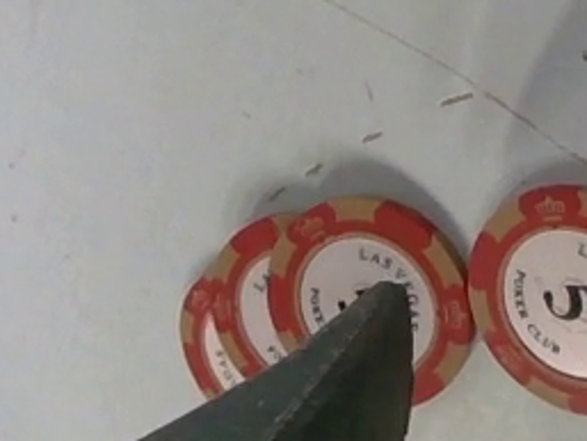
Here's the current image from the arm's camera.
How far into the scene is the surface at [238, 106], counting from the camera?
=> About 18.7 cm.
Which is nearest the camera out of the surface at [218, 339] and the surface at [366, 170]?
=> Looks like the surface at [366, 170].
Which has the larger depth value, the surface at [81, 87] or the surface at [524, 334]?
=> The farther one is the surface at [81, 87].
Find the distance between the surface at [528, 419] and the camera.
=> About 16.9 cm.
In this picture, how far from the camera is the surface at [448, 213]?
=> The depth is 16.4 cm.
